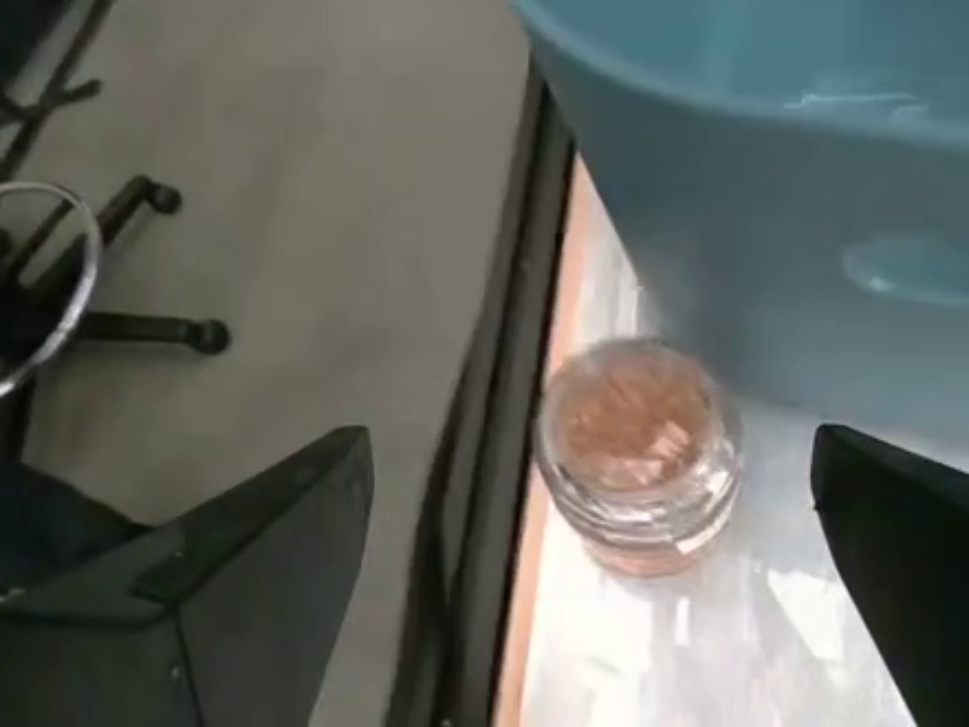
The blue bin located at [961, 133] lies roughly 0.06 meters from the fingertips.
